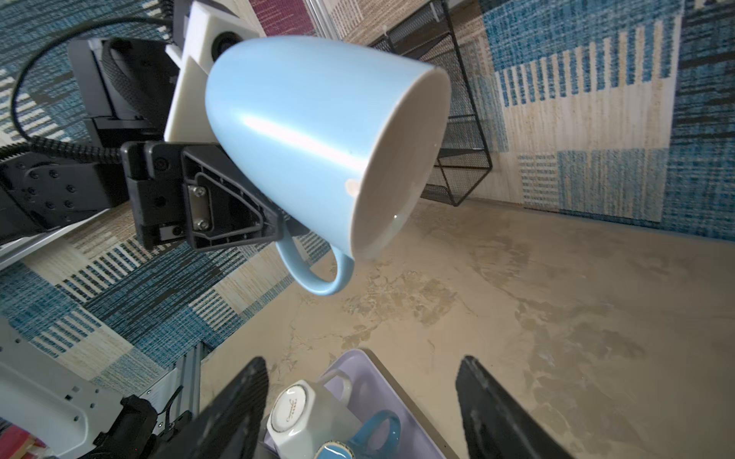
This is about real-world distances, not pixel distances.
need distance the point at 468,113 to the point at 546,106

The distance of the point at 468,113 from the point at 546,106 is about 13.3 cm.

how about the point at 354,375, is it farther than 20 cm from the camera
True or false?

True.

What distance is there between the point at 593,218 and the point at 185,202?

The actual distance between the point at 593,218 and the point at 185,202 is close to 59.9 cm.

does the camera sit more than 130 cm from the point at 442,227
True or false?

False.

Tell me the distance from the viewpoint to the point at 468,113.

Along the camera's viewing axis, the point at 468,113 is 51.8 cm out.

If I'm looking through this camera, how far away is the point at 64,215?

The point at 64,215 appears at a camera distance of 23.7 cm.

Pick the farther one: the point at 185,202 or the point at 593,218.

Between the point at 593,218 and the point at 185,202, the one that lies farther from the camera is the point at 593,218.

